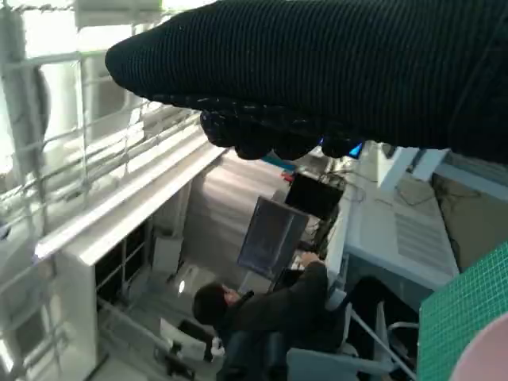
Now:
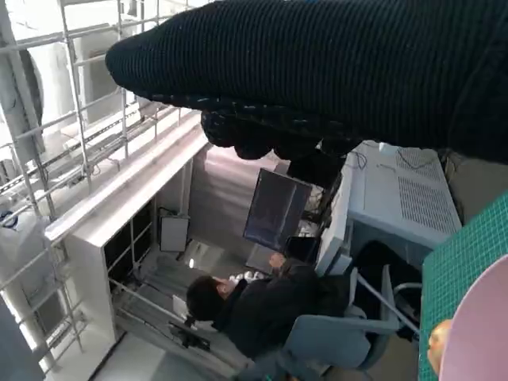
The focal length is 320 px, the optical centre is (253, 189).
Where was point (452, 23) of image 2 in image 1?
on the gripper
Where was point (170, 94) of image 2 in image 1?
on the gripper
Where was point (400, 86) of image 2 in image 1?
on the gripper
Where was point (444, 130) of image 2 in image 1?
on the gripper
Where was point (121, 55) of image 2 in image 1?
on the gripper
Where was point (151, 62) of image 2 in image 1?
on the gripper
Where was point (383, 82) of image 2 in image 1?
on the gripper
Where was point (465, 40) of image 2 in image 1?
on the gripper
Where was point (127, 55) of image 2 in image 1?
on the gripper
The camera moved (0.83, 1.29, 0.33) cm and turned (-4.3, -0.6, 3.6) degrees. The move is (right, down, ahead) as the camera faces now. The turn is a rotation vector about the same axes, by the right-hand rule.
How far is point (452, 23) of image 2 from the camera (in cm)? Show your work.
Same point in image 1: it moves with the camera, so can't triangulate
Depth ≈ 5.3 cm
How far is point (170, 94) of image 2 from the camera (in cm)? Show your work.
Same point in image 1: it moves with the camera, so can't triangulate
Depth ≈ 7.8 cm
